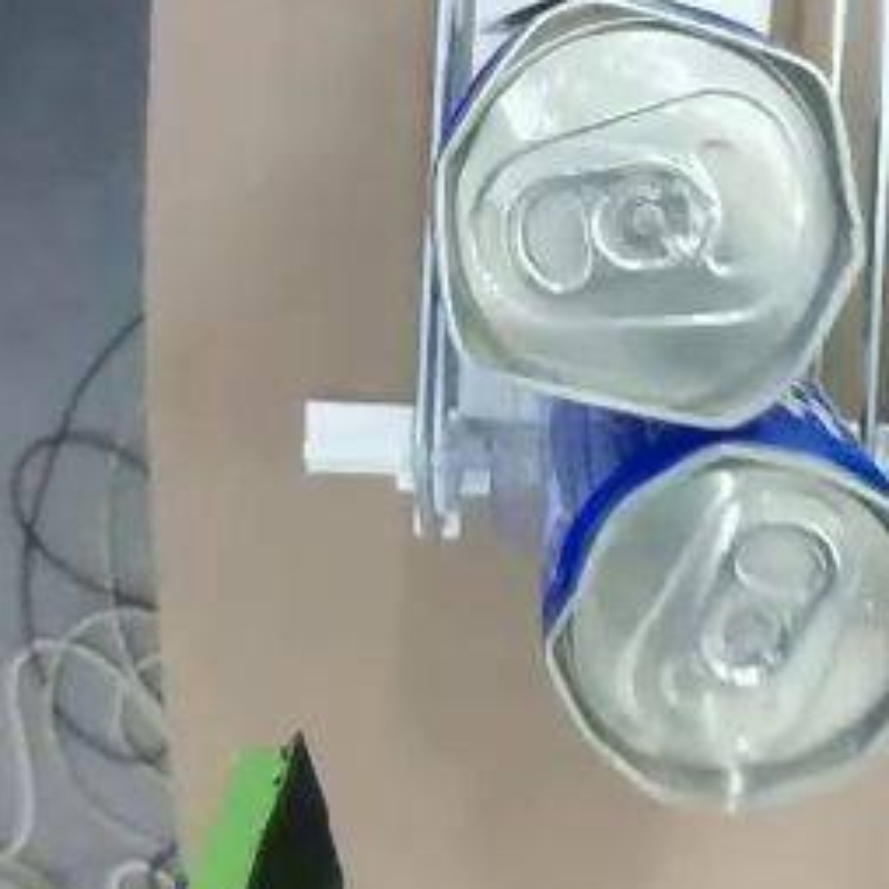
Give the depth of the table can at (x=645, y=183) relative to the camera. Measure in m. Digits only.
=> 0.139
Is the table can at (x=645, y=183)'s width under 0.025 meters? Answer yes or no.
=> No.
